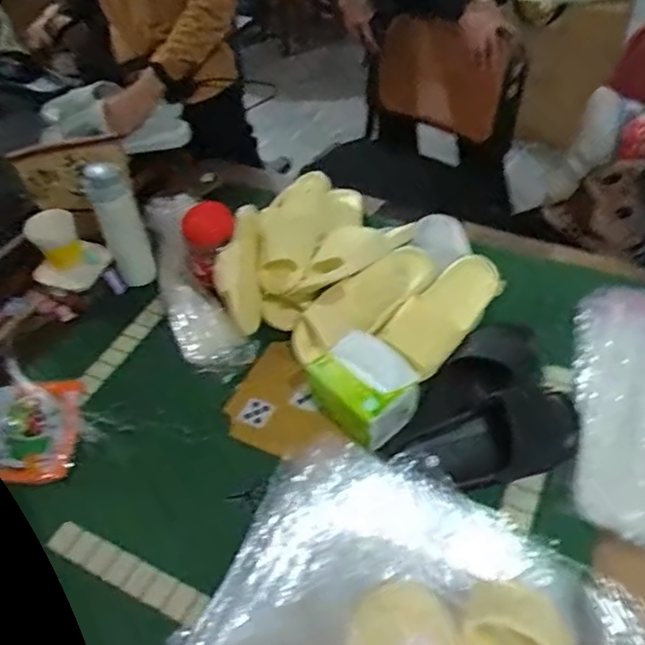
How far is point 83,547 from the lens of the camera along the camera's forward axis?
0.780 m

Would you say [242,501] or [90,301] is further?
[90,301]

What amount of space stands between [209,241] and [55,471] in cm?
40.7

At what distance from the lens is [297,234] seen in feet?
3.748

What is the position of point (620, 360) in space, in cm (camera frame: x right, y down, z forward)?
(42.4, 5.3, 89.7)

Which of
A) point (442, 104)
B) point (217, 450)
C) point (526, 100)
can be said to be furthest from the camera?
point (526, 100)

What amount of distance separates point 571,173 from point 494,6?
0.409m

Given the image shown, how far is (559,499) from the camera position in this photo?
0.792 meters

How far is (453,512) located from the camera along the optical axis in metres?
0.753

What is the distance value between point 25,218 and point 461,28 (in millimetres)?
1040

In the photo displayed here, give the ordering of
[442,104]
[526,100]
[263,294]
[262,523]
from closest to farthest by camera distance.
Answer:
[262,523] < [263,294] < [442,104] < [526,100]

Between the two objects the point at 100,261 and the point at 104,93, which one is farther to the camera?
the point at 104,93

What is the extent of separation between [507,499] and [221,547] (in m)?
0.365

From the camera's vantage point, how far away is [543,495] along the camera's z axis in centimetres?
79.6

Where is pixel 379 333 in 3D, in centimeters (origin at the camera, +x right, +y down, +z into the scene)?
(8.5, 1.6, 93.3)

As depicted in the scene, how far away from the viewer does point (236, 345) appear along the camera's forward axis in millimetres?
972

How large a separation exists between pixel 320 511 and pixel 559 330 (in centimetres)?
45.7

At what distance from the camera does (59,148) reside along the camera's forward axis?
3.250ft

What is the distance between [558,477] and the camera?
0.798 m

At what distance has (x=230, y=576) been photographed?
2.372 feet

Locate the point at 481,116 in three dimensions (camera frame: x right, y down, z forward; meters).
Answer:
(0.401, -0.521, 1.595)

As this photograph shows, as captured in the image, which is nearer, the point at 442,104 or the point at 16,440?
the point at 16,440

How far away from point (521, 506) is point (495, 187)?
3.658 ft
